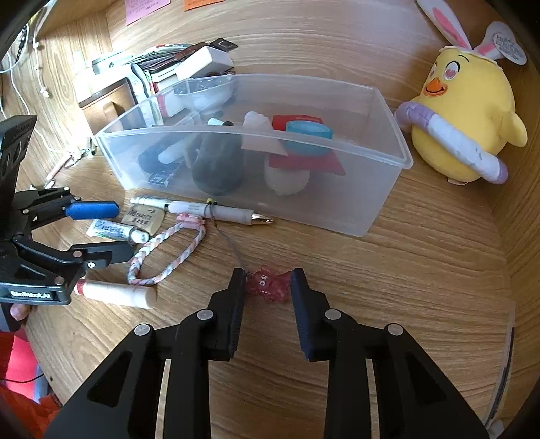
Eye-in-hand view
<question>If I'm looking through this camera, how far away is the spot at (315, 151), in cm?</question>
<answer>The camera is 10cm from the spot at (315, 151).</answer>
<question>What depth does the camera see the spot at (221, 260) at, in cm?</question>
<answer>14cm or so.</answer>
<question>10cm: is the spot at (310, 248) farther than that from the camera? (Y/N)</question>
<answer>Y</answer>
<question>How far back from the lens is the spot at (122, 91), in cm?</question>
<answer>Somewhere near 21cm.</answer>
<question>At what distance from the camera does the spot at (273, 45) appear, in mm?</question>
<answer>It's roughly 245mm from the lens.</answer>
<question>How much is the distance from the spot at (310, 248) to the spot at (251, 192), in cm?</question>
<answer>roughly 6cm</answer>
